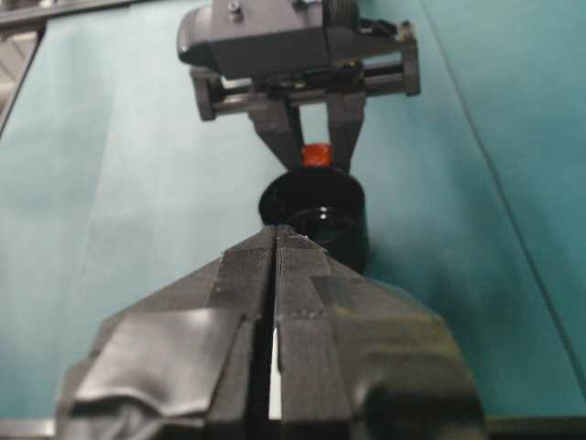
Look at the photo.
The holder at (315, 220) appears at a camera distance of 423 mm.
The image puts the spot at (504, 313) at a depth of 380 mm.
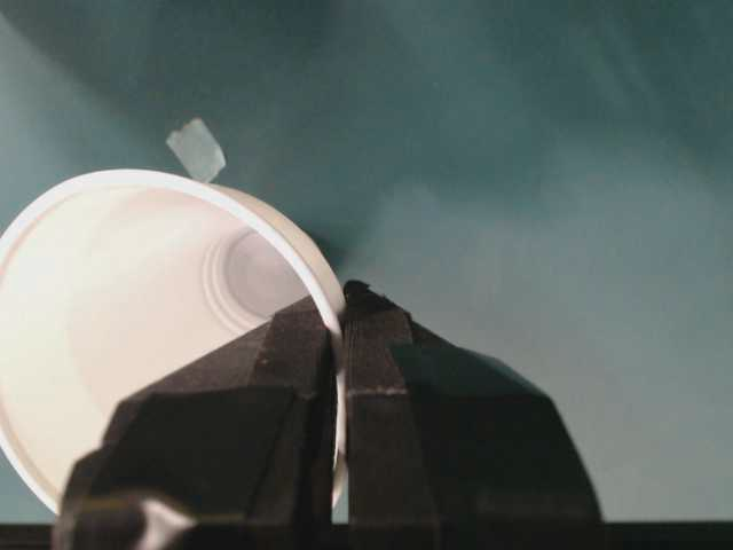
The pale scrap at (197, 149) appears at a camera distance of 196 mm.
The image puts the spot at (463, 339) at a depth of 202 mm.
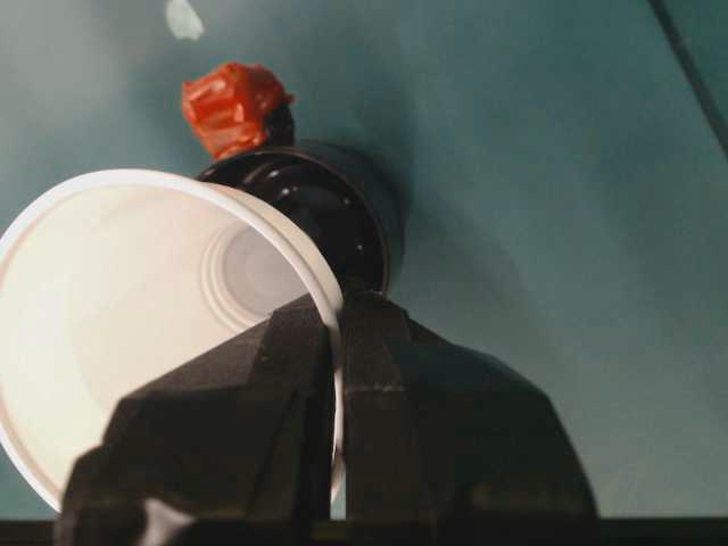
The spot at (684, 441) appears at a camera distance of 283 mm.
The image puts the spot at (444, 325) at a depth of 286 mm.
